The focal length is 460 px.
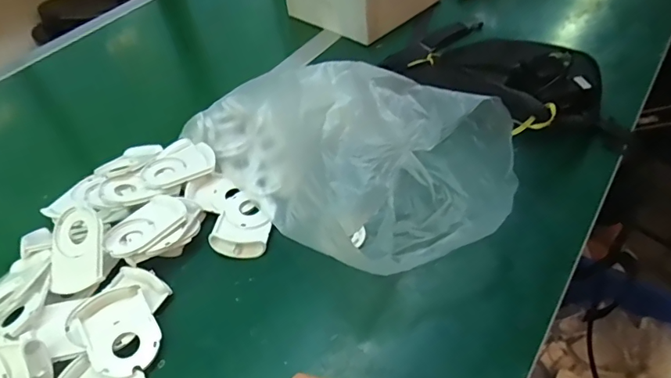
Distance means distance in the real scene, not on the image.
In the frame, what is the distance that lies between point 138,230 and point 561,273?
1.368ft

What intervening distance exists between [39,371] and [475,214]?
415 millimetres

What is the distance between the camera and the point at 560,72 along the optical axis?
57.2 centimetres

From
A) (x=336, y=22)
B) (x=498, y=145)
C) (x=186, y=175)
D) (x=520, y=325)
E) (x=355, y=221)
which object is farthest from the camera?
(x=336, y=22)

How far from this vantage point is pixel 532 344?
1.292ft

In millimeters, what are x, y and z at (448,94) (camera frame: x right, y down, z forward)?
(114, -95, 463)

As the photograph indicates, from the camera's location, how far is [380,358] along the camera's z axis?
1.285 ft

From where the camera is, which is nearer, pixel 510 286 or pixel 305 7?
pixel 510 286

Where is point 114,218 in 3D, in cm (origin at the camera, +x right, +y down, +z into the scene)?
(-24.8, 3.3, 50.9)

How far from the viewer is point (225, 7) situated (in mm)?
2144

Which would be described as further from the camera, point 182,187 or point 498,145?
point 182,187

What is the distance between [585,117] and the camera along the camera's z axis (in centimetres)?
56.6

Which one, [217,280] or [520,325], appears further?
[217,280]

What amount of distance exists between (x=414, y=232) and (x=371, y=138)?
0.376 ft

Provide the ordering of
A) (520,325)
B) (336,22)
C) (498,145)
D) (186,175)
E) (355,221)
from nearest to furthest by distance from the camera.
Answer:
(355,221) < (520,325) < (498,145) < (186,175) < (336,22)

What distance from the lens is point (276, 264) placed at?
18.03 inches

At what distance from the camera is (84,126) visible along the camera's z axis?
2.29 meters

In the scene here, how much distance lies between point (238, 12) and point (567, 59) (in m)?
1.84

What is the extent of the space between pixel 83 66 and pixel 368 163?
7.399 ft

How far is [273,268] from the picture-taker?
45.6 centimetres

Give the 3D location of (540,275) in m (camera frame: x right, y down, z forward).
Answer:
(0.193, 0.081, 0.435)

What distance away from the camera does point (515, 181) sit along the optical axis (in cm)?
42.5

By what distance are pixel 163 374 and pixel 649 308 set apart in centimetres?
109.5
